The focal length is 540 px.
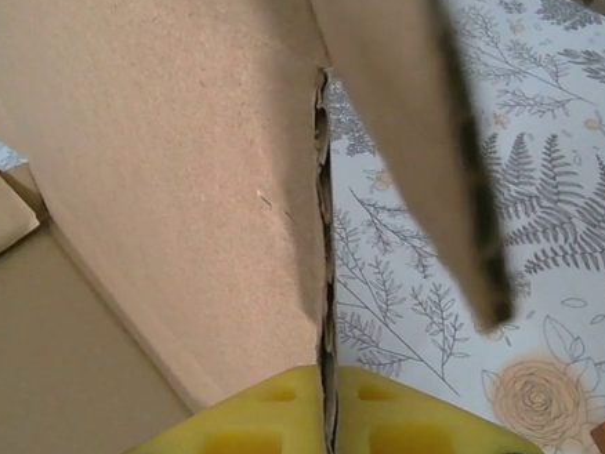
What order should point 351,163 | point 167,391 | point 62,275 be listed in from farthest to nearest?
point 351,163, point 62,275, point 167,391

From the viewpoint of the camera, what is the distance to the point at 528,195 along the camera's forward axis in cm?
32.0

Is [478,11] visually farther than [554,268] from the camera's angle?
Yes

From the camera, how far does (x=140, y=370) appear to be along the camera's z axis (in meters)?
0.280

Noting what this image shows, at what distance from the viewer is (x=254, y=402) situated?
7.9 cm

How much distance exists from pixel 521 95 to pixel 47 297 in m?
0.328

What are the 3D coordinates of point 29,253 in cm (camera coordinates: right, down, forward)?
(-16.7, 1.6, 33.6)

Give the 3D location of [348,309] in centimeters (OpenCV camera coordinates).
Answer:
(2.5, 4.5, 29.7)

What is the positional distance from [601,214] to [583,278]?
4.5 cm

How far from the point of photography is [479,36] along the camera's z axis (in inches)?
15.79

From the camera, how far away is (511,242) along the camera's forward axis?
1.004ft

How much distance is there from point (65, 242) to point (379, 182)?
197 mm

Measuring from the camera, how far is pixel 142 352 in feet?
0.937

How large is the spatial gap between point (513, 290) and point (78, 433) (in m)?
0.232

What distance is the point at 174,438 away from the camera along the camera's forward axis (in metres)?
0.071

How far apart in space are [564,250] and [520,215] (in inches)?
1.23

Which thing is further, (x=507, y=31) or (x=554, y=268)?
(x=507, y=31)

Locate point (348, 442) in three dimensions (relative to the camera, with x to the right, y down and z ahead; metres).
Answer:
(0.006, 0.027, 0.068)

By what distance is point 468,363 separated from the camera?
273mm

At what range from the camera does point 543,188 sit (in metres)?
0.321

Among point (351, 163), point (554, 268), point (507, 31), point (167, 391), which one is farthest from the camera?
point (507, 31)

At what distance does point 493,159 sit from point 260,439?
0.303 m

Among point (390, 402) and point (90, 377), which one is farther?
point (90, 377)
